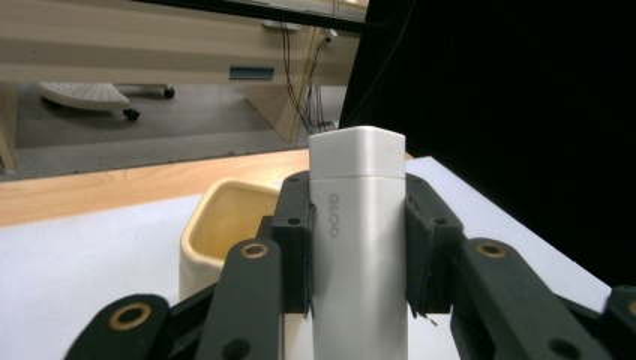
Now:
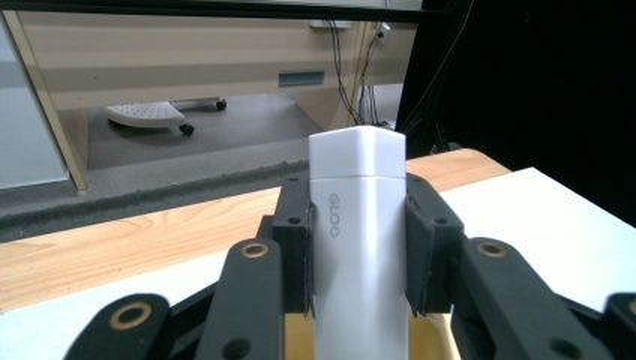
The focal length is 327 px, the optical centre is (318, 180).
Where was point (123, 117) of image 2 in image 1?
[60, 96]
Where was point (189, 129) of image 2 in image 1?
[134, 114]
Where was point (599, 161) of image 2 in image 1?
[499, 164]
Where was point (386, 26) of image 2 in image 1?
[333, 32]
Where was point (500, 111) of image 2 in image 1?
[427, 118]
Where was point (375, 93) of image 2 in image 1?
[322, 94]
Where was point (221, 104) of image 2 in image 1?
[169, 92]
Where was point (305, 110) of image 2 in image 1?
[254, 104]
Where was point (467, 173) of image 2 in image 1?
hidden
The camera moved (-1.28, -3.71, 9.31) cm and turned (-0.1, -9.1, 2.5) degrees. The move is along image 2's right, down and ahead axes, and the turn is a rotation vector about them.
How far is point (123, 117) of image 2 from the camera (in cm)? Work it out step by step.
In image 1: (60, 96)
Lens distortion: small
Corrected for the turn = (60, 96) rotated by (0.1, 9.1, -2.5) degrees = (132, 113)
Disparity in x = 132 - 123 = 9 px, too small to triangulate
Depth by eye: about 151.0 cm
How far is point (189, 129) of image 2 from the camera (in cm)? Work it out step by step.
In image 1: (134, 114)
Lens distortion: small
Corrected for the turn = (134, 114) rotated by (0.1, 9.1, -2.5) degrees = (195, 125)
Disparity in x = 195 - 189 = 6 px, too small to triangulate
Depth by eye: about 162.0 cm
